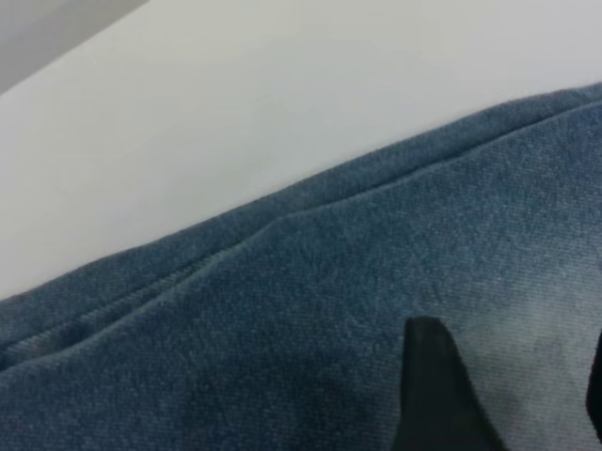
Query: Where in the image can you see the denim?
Result: column 283, row 329
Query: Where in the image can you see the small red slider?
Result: I don't see any small red slider in this image.
Query: How far does point column 284, row 380 lie from the point of view of this shot in cm?
Result: 14.6 cm.
Query: Estimate, in the real 3D scene, the distance from point column 406, row 258 to point column 410, row 275. (Unit: cm)
Result: 0.5 cm.
